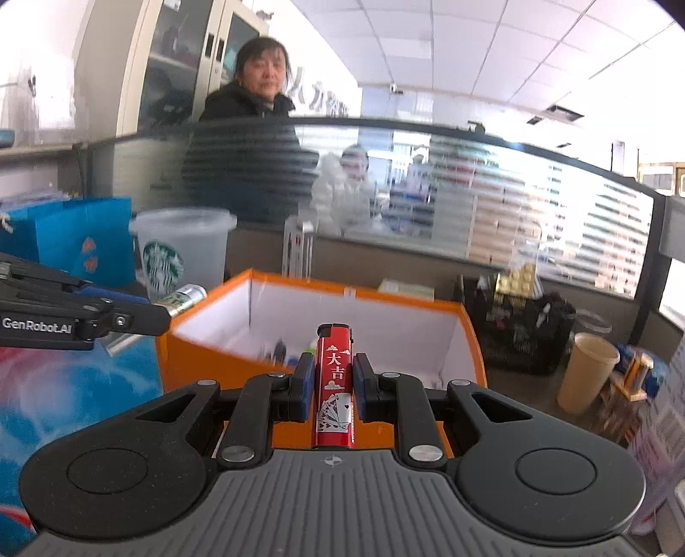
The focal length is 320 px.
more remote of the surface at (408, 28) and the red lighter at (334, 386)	The surface at (408, 28)
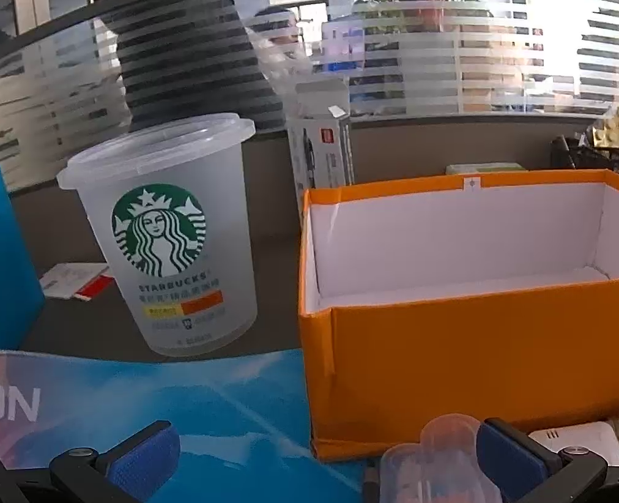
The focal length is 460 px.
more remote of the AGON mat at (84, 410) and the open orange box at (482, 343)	The AGON mat
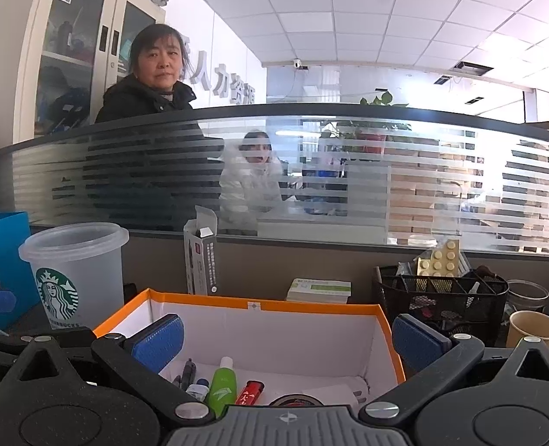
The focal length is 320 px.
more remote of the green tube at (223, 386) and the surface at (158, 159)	The surface at (158, 159)
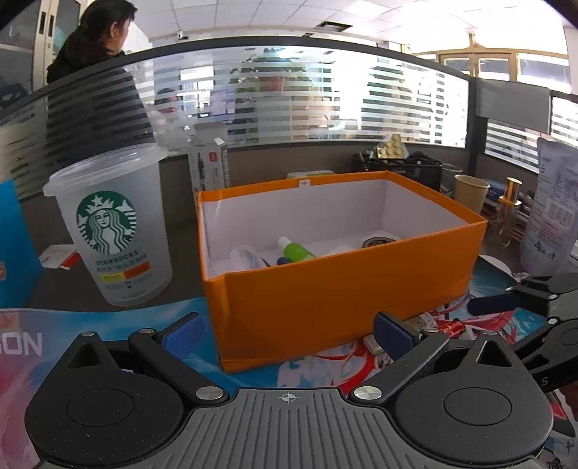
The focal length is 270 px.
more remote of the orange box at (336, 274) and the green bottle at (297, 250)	The green bottle
